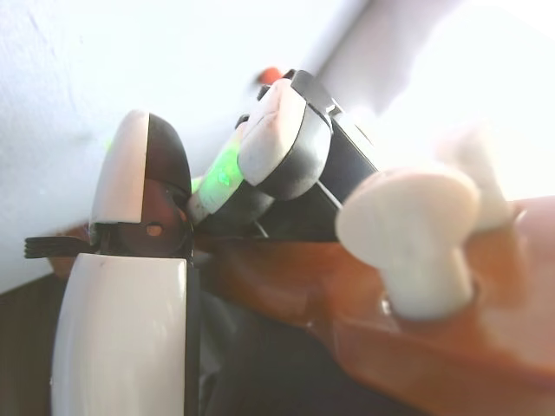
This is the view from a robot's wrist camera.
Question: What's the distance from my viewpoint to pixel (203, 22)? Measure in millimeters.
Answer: ~246 mm

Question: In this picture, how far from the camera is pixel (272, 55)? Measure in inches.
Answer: ~13.4 in

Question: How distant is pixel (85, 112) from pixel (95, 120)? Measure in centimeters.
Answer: ~1.8 cm

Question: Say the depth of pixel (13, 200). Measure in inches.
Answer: ~12.3 in

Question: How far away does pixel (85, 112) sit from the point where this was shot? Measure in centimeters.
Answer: ~26.2 cm

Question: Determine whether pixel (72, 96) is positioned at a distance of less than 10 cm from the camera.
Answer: no

